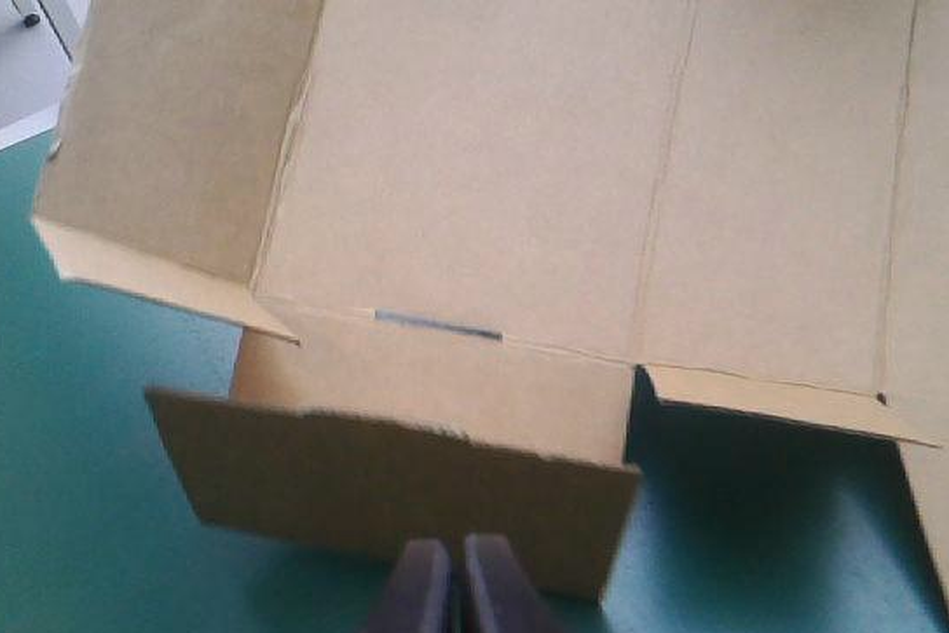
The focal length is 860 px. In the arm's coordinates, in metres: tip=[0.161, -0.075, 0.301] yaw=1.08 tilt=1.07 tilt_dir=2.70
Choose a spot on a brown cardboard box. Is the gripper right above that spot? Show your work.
Brown cardboard box: pixel (464, 210)
Going straight down, the gripper lands: below the picture
Error right in the picture ≈ -0.003 m
Error up in the picture ≈ 0.258 m
Picture right, in the arm's axes = (cos(yaw), sin(yaw)) = (cos(1.08), sin(1.08)) = (0.471, 0.882)
Picture up, in the arm's axes = (-sin(yaw), cos(yaw)) = (-0.882, 0.471)
Move = error right * picture right + error up * picture up = -0.003 * (0.471, 0.882) + 0.258 * (-0.882, 0.471) = (-0.229, 0.119) m
New position = tip + move = (0.161, -0.075) + (-0.229, 0.119) = (-0.068, 0.044) m
Length of the move = sqrt((-0.229)^2 + 0.119^2) = 0.258 m
Lined up (within 0.02 m)? 0.258 >= 0.02, so no
